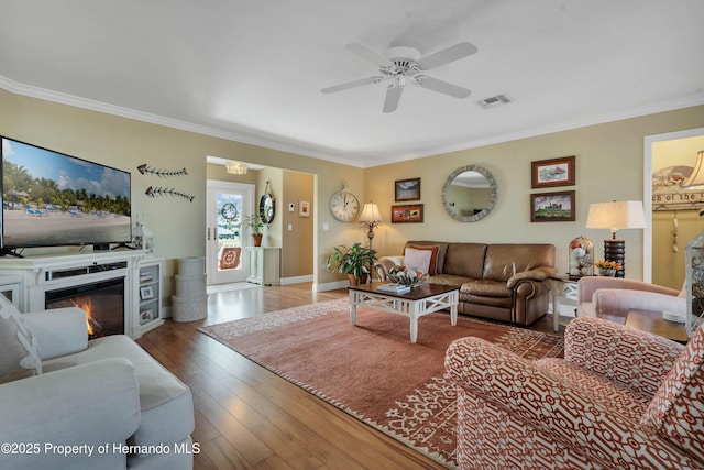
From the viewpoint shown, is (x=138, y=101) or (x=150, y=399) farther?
(x=138, y=101)

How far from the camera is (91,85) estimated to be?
9.72ft

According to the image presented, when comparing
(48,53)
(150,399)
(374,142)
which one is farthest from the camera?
(374,142)

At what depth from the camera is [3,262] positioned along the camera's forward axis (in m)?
2.07

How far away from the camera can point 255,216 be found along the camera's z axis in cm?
679

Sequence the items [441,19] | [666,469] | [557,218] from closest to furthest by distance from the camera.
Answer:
[666,469] → [441,19] → [557,218]

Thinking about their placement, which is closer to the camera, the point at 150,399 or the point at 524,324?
the point at 150,399

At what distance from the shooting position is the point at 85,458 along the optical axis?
94 centimetres

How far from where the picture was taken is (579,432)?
33.9 inches

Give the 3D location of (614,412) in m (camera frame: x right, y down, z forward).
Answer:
(0.72, 0.48, 0.87)

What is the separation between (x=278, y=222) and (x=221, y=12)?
4.71m

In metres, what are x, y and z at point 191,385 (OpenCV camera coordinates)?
(-1.11, 1.05, 2.21)

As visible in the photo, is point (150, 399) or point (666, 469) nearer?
point (666, 469)

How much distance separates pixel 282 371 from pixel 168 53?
2.58 m

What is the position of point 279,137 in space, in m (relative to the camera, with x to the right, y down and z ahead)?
(-1.05, -1.42, 4.61)

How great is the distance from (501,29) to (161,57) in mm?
2528

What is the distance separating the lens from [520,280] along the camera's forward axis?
11.6ft

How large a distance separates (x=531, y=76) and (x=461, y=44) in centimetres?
135

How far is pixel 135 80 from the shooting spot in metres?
2.88

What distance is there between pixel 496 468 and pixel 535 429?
0.88 feet

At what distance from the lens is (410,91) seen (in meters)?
3.14

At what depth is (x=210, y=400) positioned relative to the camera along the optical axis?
2043mm

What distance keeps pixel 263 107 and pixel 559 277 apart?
3754 millimetres
